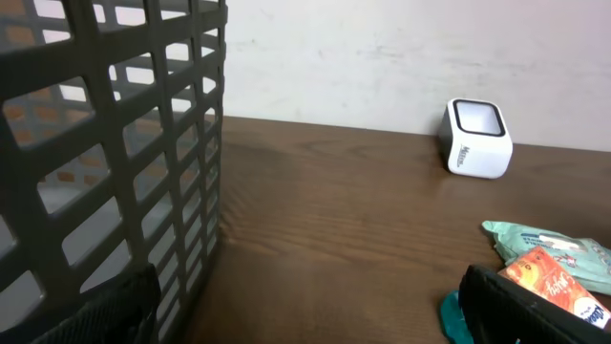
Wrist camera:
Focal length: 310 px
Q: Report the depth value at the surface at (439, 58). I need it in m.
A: 0.52 m
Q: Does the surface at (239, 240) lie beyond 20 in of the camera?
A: No
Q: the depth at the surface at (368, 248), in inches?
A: 13 in
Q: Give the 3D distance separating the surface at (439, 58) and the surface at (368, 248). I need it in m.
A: 0.37 m
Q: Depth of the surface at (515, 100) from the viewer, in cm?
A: 55 cm
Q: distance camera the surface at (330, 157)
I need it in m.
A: 0.50 m
